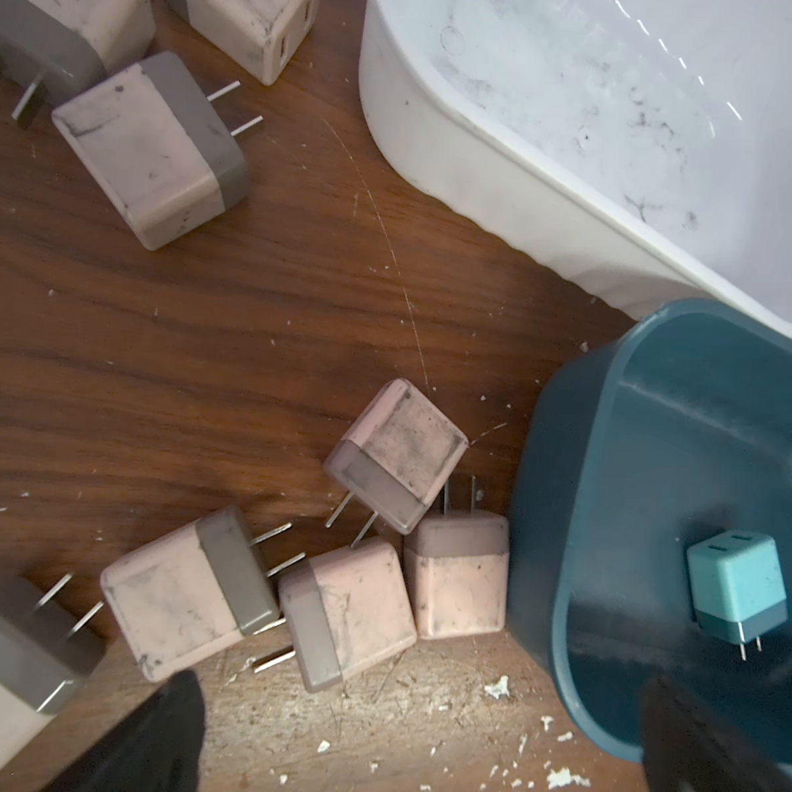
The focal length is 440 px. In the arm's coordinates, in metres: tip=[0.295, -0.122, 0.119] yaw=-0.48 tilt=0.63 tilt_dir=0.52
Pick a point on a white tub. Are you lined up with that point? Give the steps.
White tub: at (663, 141)
Spot straight below the gripper: (342, 575)
Error right in the image ≈ 0.178 m
Error up in the image ≈ 0.200 m
Image right, in the arm's axes = (cos(yaw), sin(yaw)) = (cos(-0.48), sin(-0.48)) = (0.887, -0.462)
Image up, in the arm's axes = (-sin(yaw), cos(yaw)) = (0.462, 0.887)
Move = error right * image right + error up * image up = 0.178 * (0.887, -0.462) + 0.200 * (0.462, 0.887) = (0.250, 0.095) m
New position = tip + move = (0.295, -0.122) + (0.250, 0.095) = (0.545, -0.027) m
Length of the move = sqrt(0.250^2 + 0.095^2) = 0.267 m
Lined up (within 0.02 m)? 0.267 >= 0.02, so no
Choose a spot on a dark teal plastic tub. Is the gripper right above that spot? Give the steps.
Dark teal plastic tub: at (699, 430)
Spot straight below the gripper: (342, 575)
Error right in the image ≈ 0.207 m
Error up in the image ≈ 0.051 m
Image right, in the arm's axes = (cos(yaw), sin(yaw)) = (cos(-0.48), sin(-0.48)) = (0.887, -0.462)
Image up, in the arm's axes = (-sin(yaw), cos(yaw)) = (0.462, 0.887)
Move = error right * image right + error up * image up = 0.207 * (0.887, -0.462) + 0.051 * (0.462, 0.887) = (0.207, -0.050) m
New position = tip + move = (0.295, -0.122) + (0.207, -0.050) = (0.502, -0.172) m
Length of the move = sqrt(0.207^2 + (-0.050)^2) = 0.213 m
Lined up (within 0.02 m)? 0.213 >= 0.02, so no
